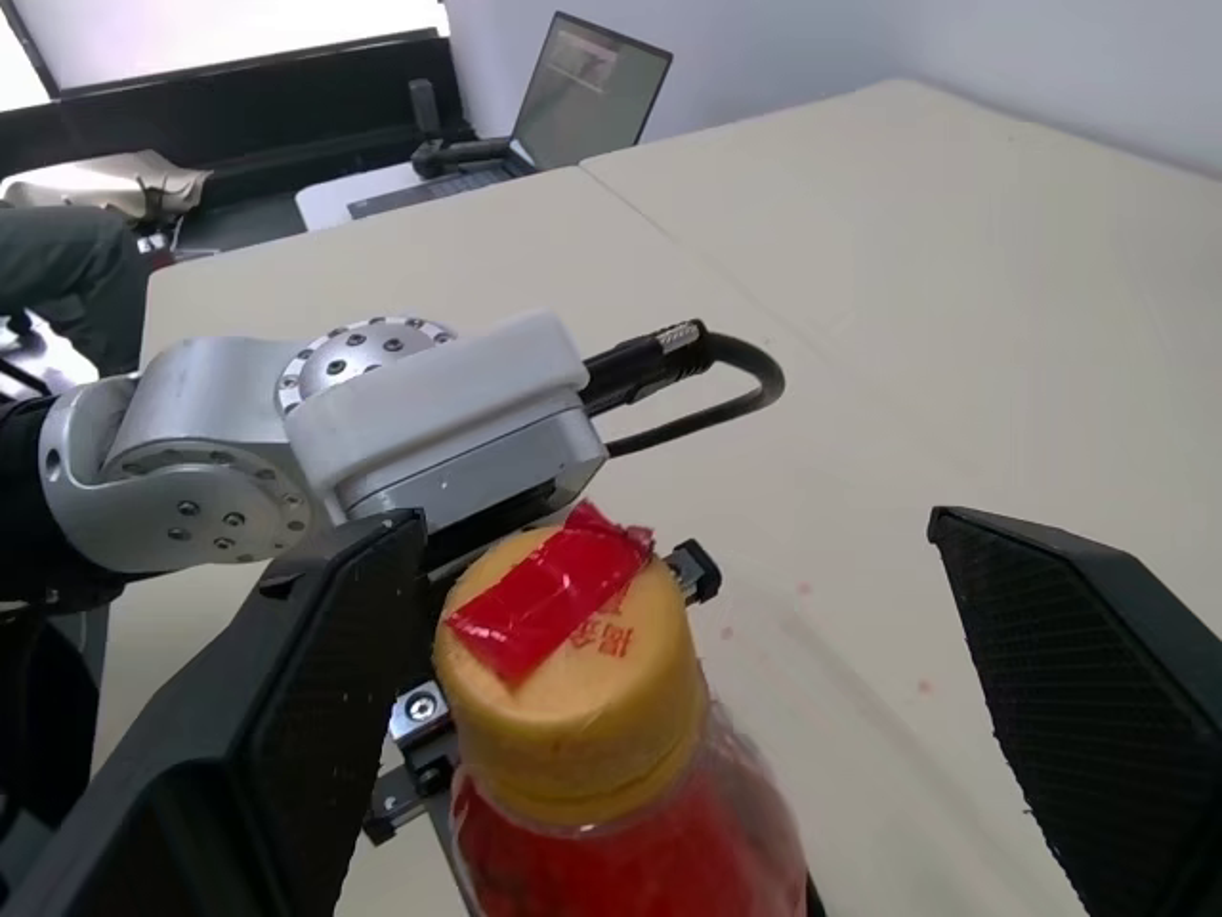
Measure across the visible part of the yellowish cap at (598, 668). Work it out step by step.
Physical span ≈ 2.8 cm
Endpoints: (451, 705), (692, 646)
Span in the image = sqrt((692 - 451)^2 + (705 - 646)^2) = 248 px
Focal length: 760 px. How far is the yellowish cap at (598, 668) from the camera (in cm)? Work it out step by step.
Depth = focal length * physical span / span in the image = 760 * 2.8 / 248 = 8.6 cm
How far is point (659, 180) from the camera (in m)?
0.673
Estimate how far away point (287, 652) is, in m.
0.067
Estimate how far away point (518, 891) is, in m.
0.099
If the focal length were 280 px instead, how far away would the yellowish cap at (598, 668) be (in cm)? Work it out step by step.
Depth = focal length * physical span / span in the image = 280 * 2.8 / 248 = 3.2 cm
